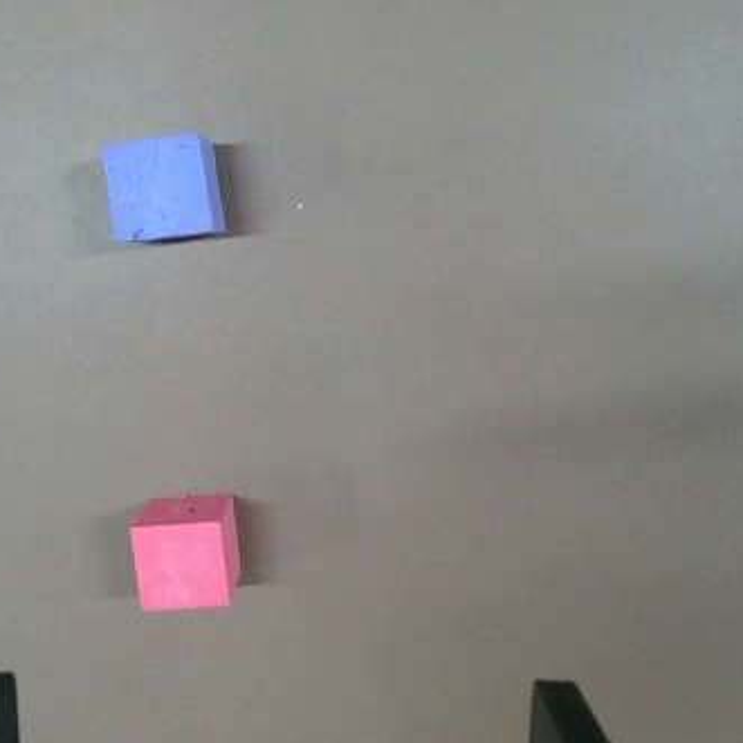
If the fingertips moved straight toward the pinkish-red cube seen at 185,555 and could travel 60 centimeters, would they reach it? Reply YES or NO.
YES
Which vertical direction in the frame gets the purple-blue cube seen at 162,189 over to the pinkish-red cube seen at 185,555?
down
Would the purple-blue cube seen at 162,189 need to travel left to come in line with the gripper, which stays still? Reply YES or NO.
NO
